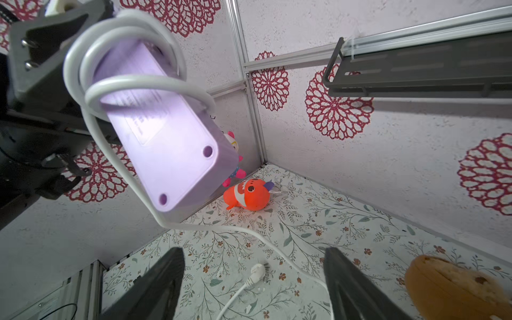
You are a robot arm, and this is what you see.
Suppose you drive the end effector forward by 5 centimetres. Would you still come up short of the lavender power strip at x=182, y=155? No
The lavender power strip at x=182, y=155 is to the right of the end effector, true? No
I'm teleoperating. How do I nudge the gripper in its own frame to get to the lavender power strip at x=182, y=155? 4.1 centimetres to the left; 4.4 centimetres up; 2.6 centimetres forward
